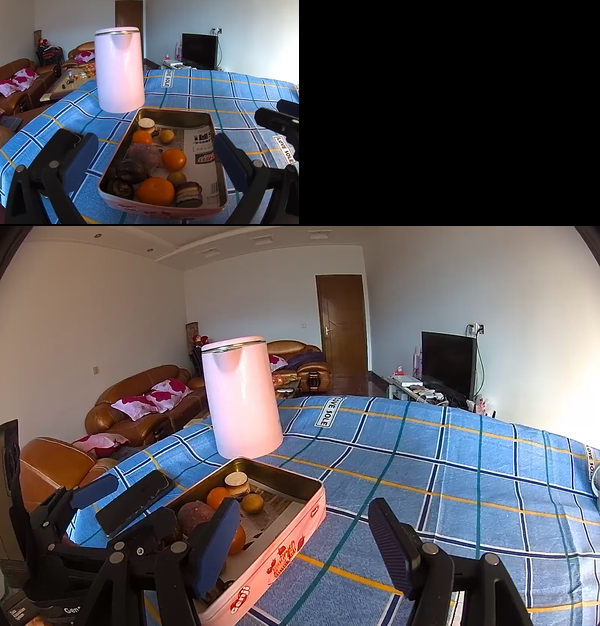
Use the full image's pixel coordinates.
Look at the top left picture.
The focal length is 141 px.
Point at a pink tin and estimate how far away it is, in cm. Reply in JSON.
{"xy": [159, 209], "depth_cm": 10.7}
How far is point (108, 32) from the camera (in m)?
0.29
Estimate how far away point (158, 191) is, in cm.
13.4
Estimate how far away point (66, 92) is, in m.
1.29
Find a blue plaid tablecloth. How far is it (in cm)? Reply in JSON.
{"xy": [240, 97], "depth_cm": 41.3}
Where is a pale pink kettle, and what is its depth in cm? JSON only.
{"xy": [119, 70], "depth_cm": 32.3}
